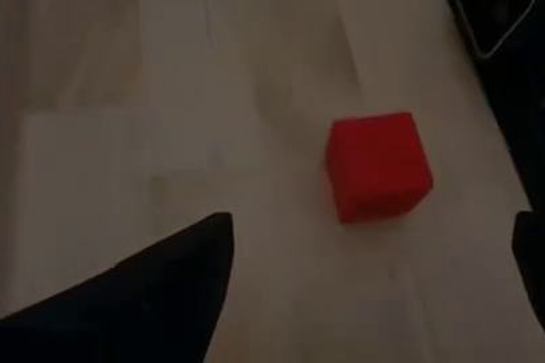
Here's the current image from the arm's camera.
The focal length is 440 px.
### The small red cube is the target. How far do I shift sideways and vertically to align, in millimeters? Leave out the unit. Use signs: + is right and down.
3, -3

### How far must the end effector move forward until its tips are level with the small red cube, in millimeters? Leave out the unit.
42

